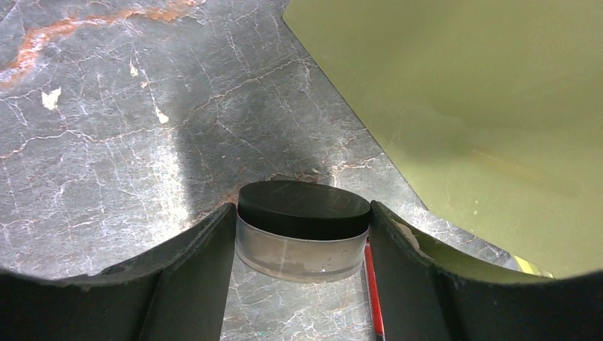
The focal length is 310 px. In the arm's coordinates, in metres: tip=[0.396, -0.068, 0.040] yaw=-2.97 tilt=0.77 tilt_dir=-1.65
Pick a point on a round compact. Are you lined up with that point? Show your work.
Round compact: at (302, 223)
Going straight down, the gripper lands at: (302, 209)
Gap right in the image ~ -0.007 m
Gap up in the image ~ 0.003 m
Image right, in the arm's axes = (cos(yaw), sin(yaw)) = (cos(-2.97), sin(-2.97)) = (-0.985, -0.171)
Image up, in the arm's axes = (-sin(yaw), cos(yaw)) = (0.171, -0.985)
Move = gap right * image right + gap up * image up = -0.007 * (-0.985, -0.171) + 0.003 * (0.171, -0.985) = (0.007, -0.002) m
Goal = tip + move = (0.396, -0.068) + (0.007, -0.002) = (0.403, -0.070) m
Distance to move = sqrt(0.007**2 + (-0.002)**2) = 0.007 m
Lined up (within 0.02 m)? 0.007 < 0.02, so yes
